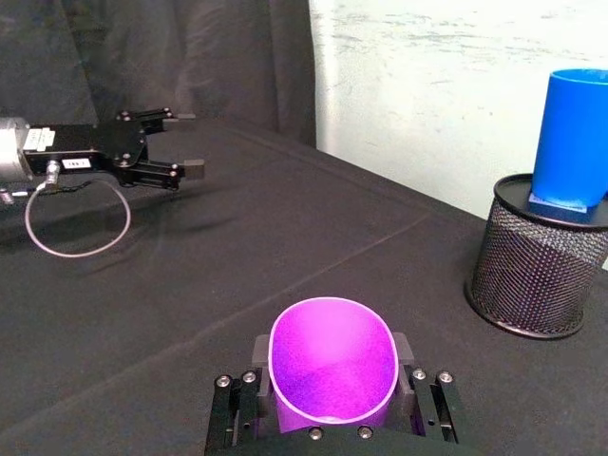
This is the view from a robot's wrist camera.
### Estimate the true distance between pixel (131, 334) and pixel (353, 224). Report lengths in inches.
9.9 in.

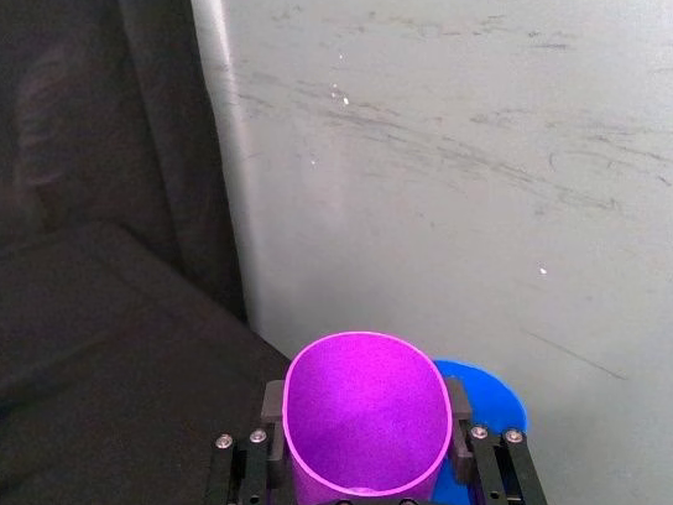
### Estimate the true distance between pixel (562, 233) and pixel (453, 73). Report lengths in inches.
8.2 in.

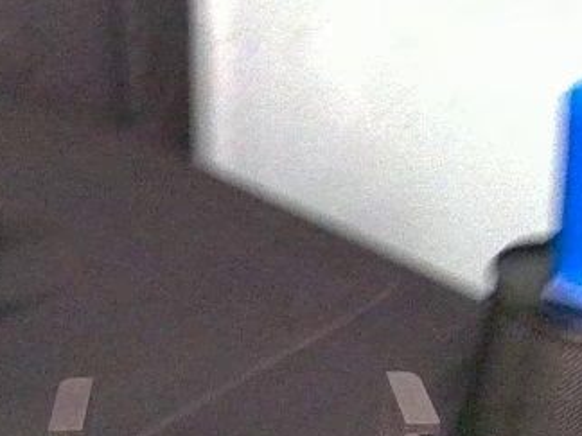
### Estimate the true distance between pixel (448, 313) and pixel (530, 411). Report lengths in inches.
6.1 in.

